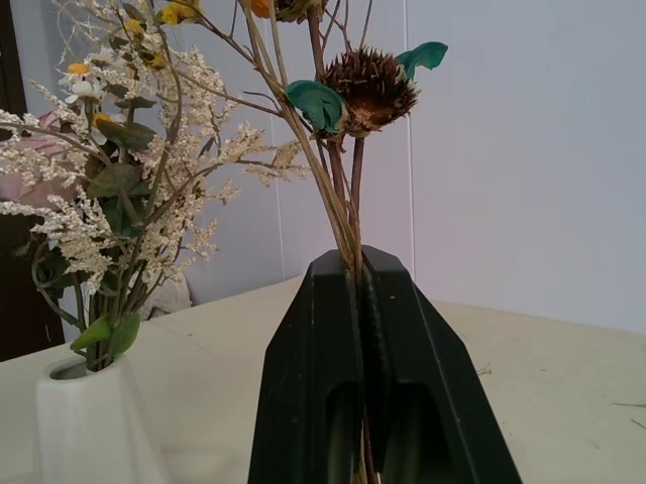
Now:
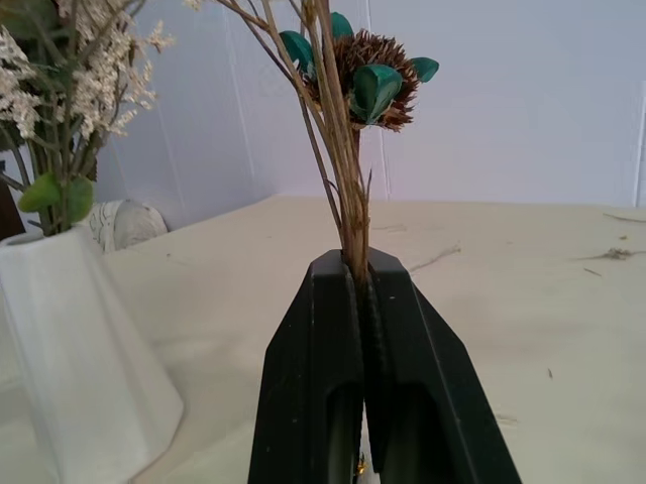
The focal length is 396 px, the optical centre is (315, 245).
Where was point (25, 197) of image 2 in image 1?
[79, 339]
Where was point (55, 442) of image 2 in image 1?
out of view
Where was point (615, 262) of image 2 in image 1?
out of view
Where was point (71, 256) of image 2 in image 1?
[109, 393]
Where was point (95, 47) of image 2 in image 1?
[168, 206]
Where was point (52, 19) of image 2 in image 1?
[136, 181]
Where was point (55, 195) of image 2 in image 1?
[106, 333]
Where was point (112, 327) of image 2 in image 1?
[136, 466]
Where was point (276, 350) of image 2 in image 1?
on the gripper
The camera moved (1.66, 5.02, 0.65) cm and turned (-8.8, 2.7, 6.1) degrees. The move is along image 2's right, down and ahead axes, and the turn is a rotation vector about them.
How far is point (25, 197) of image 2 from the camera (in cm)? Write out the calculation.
Same point in image 1: (79, 339)
Lens distortion: small
With the camera's turn undone = (79, 339) rotated by (8.8, -2.7, -6.1) degrees = (69, 304)
Disparity in y = 304 − 197 = 107 px
Pixels from centre = 304 − 245 = 59 px
Depth = (focal length × move down − pixels from centre × move ahead) ÷ disparity = (396 × 5.02 − 59 × 0.65) ÷ 107 = (1987.92 − 38.35) ÷ 107 = 1949.57 ÷ 107 = 18.2 cm
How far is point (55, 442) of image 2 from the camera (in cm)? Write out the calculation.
Same point in image 1: out of view, so can't triangulate
Depth by eye ≈ 19.9 cm
